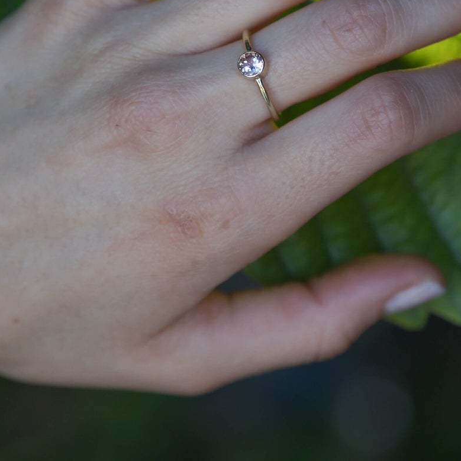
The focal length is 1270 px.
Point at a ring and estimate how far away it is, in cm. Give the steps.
Pixel: (254, 70)
Opposite edges: (241, 32), (274, 120)
Apparent span = √((274 − 241)² + (120 − 32)²) = 94 px
Physical span ≈ 1.8 cm
Depth = focal length × physical span / apparent span = 1270 × 1.8 / 94 = 24.3 cm
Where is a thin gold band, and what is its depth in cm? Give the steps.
Pixel: (259, 76)
Opposite edges: (244, 31), (274, 120)
Apparent span = √((274 − 244)² + (120 − 31)²) = 94 px
Physical span ≈ 1.8 cm
Depth = focal length × physical span / apparent span = 1270 × 1.8 / 94 = 24.3 cm
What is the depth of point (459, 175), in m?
0.268
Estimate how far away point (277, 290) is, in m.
0.272
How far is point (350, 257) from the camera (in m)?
0.277
